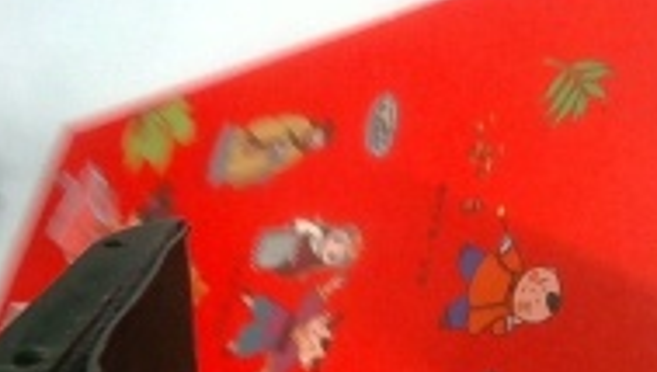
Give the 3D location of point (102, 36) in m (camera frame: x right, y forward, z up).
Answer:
(-0.098, 0.341, 0.065)

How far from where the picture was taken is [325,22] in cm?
25.4

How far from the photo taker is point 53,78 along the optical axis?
351 mm

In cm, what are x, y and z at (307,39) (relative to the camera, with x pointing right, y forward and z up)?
(-0.6, 25.6, 4.9)

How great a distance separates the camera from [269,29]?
0.889ft

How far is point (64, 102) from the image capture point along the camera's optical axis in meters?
0.334

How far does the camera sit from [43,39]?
1.230 feet

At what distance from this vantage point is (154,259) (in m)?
0.086

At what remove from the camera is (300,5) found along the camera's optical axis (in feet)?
0.875

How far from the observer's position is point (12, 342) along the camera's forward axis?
69 millimetres

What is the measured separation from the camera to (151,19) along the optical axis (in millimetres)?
324
